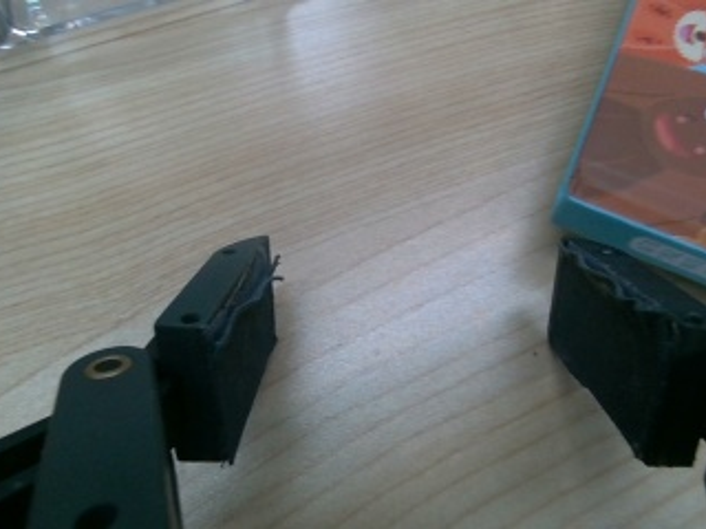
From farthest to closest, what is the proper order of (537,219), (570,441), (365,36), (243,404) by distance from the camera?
1. (365,36)
2. (537,219)
3. (570,441)
4. (243,404)

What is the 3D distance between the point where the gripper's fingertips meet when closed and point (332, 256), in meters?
0.020

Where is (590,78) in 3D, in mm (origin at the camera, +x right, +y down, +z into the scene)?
(70, -55, 137)

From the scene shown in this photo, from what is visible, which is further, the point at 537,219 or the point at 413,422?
the point at 537,219

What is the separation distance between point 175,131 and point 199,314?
82 millimetres

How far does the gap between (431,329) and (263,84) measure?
8.5 cm

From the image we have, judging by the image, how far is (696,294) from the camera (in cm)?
9.4

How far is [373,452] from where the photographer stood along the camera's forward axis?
0.312 feet

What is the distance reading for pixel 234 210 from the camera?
0.120 m

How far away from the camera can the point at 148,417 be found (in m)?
0.057

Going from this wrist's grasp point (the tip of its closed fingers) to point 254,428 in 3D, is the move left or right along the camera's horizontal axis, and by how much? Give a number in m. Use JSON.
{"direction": "left", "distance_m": 0.033}

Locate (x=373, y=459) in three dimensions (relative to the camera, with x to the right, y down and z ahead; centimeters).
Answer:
(0.4, 3.9, 9.5)

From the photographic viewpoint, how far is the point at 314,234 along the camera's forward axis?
0.383ft

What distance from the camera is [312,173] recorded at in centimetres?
12.4

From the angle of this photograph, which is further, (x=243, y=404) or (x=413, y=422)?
(x=413, y=422)

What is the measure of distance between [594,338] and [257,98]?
4.20 inches

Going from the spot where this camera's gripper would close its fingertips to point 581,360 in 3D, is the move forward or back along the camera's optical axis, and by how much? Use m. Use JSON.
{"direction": "back", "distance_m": 0.030}

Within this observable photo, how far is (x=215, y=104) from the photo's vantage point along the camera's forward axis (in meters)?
0.135

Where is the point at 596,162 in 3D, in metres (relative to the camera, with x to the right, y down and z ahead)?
(0.052, -0.022, 0.099)

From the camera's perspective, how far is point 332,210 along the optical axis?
0.119 metres

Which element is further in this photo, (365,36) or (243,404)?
(365,36)

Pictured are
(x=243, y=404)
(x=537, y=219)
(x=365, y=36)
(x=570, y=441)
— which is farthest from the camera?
(x=365, y=36)

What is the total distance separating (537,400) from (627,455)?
0.020 metres

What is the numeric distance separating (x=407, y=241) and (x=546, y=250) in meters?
0.034

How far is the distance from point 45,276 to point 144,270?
0.023 m

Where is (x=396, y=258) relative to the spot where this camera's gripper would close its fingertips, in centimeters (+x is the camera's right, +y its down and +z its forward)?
(-0.3, -0.8, 0.1)

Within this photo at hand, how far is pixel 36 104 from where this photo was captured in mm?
136
